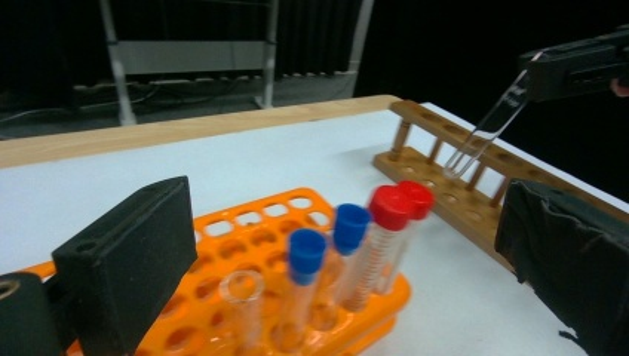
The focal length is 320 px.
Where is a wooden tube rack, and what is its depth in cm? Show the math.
Position in the image: (468, 209)
Endpoints: (469, 238), (512, 155)
Size in pixels = sqrt((512 - 469)^2 + (238 - 155)^2) = 93 px
True size: about 9.0 cm
Distance = focal length * true size / size in pixels = 320 * 9.0 / 93 = 31.0 cm
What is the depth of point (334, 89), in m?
2.39
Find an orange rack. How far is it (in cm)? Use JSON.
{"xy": [244, 232], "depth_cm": 22.1}
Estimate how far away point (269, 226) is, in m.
0.23
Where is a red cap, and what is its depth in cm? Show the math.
Position in the image: (417, 192)
Endpoints: (412, 182), (426, 216)
Size in pixels = sqrt((426 - 412)^2 + (216 - 182)^2) = 37 px
True size: about 1.9 cm
Distance = focal length * true size / size in pixels = 320 * 1.9 / 37 = 16.4 cm
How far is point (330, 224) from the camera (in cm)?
24.2
